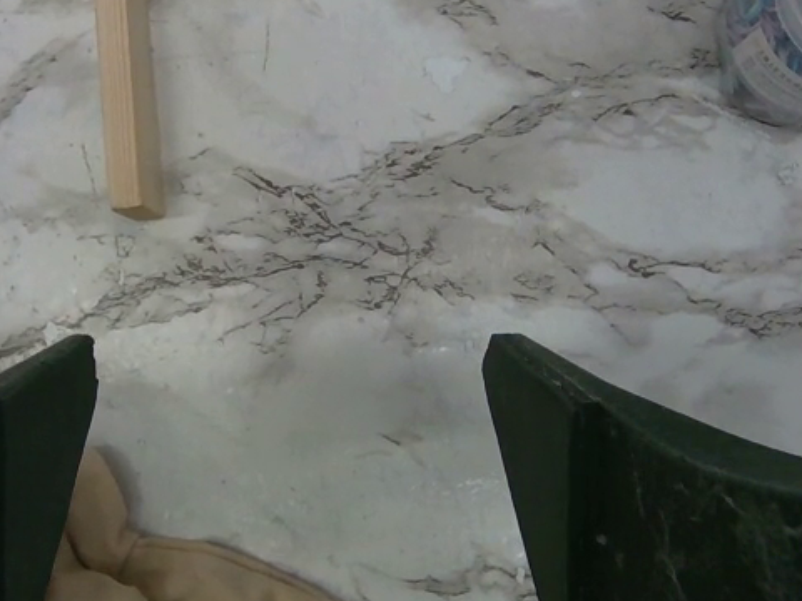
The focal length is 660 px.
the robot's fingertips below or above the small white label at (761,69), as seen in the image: Below.
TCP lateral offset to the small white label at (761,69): 151 mm right.
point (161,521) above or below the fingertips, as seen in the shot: Below.
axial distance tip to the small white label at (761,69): 99 mm.
